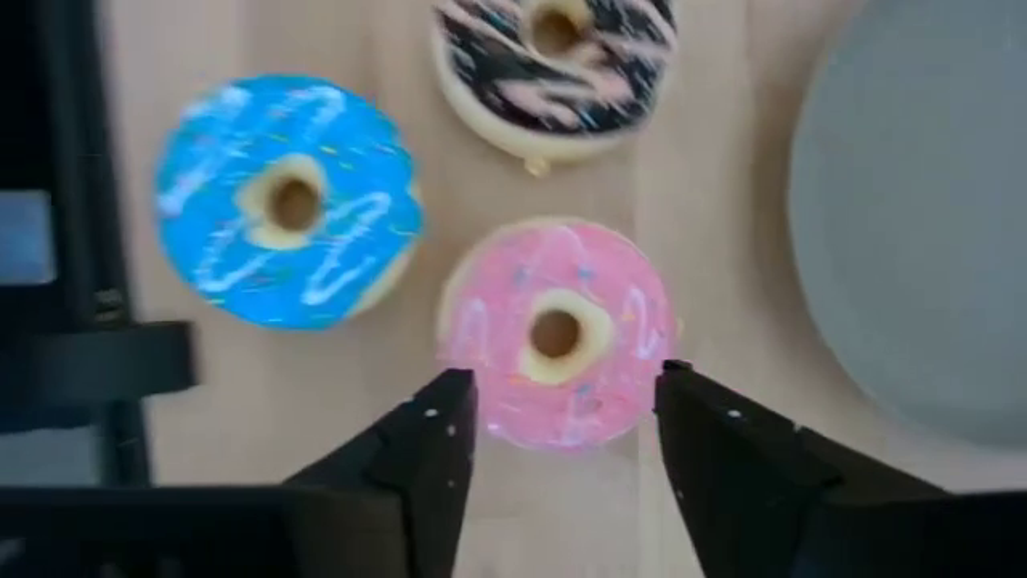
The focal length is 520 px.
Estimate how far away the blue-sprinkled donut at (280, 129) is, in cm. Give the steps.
Physical span ≈ 8.1 cm
Edges: (168, 141), (405, 260)
Apparent span = √((405 - 168)² + (260 - 141)²) = 265 px
Depth = focal length · physical span / apparent span = 520 · 8.1 / 265 = 15.9 cm
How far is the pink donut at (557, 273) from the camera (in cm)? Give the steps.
Physical span ≈ 8.0 cm
Edges: (556, 219), (556, 448)
Apparent span = 448 - 219 = 229 px
Depth = focal length · physical span / apparent span = 520 · 8.0 / 229 = 18.2 cm
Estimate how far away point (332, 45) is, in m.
0.188
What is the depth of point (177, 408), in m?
0.198
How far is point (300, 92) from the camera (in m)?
0.162
